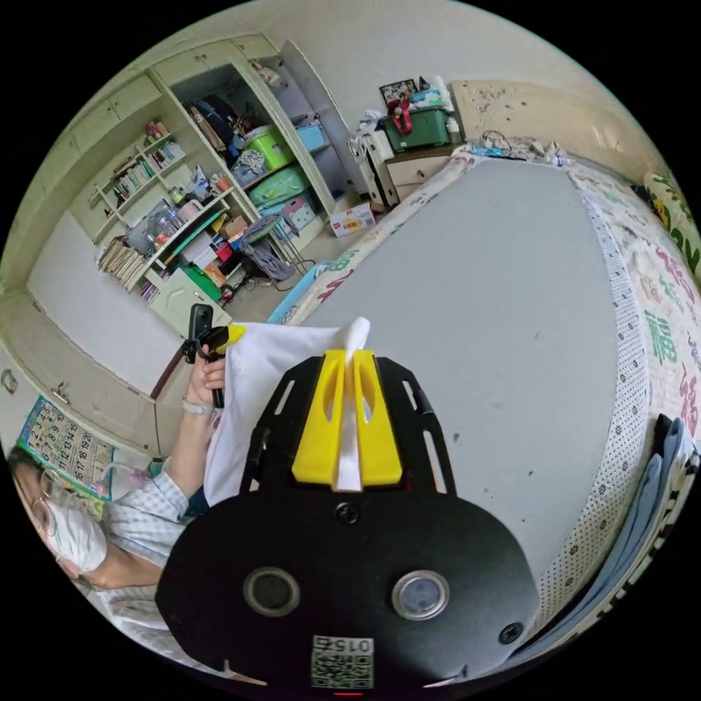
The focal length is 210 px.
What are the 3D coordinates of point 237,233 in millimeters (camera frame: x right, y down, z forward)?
(-1159, -1238, 1683)

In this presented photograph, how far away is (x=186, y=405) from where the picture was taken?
1.140 ft

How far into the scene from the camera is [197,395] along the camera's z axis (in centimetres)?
35.5

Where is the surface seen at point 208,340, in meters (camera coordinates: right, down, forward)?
(-0.263, -0.027, 0.324)

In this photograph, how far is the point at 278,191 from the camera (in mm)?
1718

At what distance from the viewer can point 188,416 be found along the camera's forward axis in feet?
1.149

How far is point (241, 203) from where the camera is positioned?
152.7cm

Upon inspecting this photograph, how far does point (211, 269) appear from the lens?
1.828 metres

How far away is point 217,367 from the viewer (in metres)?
0.334

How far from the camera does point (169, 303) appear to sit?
1458mm

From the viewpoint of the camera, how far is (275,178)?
5.355 feet
